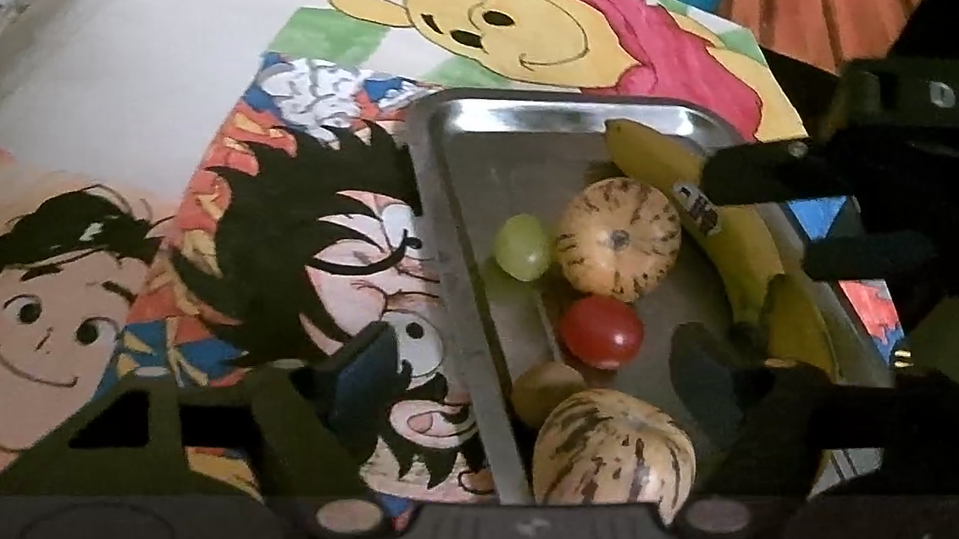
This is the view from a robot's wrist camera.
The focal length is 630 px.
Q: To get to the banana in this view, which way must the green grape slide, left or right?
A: Right.
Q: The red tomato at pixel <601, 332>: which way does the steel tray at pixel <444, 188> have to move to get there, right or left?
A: Right.
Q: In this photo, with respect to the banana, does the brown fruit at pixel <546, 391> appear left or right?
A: Left.
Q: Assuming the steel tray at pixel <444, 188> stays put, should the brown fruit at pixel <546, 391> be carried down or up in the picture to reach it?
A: Up.
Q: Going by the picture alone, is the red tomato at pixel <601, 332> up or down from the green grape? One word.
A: Down.
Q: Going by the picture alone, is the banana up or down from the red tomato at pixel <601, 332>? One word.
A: Up.
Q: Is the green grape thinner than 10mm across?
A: No.
